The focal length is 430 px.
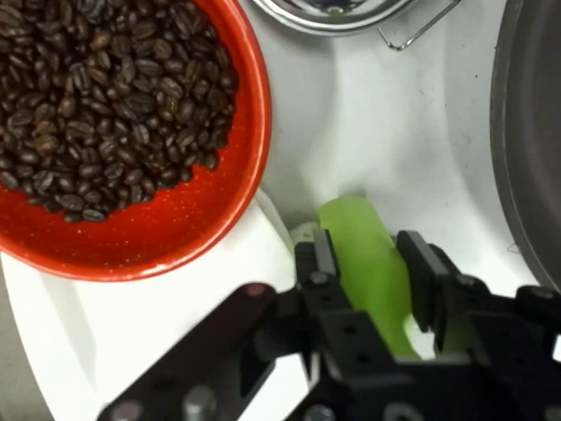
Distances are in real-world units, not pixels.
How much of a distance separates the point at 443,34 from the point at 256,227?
13.6 centimetres

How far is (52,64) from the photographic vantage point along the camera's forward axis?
0.211m

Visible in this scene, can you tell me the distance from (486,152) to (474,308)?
0.151 meters

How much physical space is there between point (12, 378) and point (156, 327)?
1.291m

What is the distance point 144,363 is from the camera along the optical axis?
0.268 metres

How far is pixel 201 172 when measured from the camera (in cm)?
23.8

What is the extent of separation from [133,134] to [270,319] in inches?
5.92

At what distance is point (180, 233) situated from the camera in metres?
0.220

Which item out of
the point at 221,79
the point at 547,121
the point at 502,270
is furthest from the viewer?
the point at 502,270

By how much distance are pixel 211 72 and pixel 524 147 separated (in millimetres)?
166

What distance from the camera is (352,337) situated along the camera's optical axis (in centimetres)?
9.5

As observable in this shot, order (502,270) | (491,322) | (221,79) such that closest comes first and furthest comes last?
1. (491,322)
2. (221,79)
3. (502,270)

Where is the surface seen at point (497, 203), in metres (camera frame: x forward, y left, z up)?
(0.247, -0.125, 0.004)

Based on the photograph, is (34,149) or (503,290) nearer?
(34,149)

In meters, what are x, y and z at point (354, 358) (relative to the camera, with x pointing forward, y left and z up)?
(0.089, -0.015, -0.031)

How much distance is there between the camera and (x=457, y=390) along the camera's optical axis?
0.089 metres

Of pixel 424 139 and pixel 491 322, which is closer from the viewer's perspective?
pixel 491 322

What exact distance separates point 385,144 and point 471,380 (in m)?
0.165

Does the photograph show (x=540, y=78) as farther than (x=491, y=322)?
Yes

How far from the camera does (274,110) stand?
0.761ft

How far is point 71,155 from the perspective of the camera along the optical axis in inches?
8.79

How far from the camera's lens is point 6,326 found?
3.929 ft

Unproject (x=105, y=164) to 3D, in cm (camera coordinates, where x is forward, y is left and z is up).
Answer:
(23.3, 9.5, 2.5)
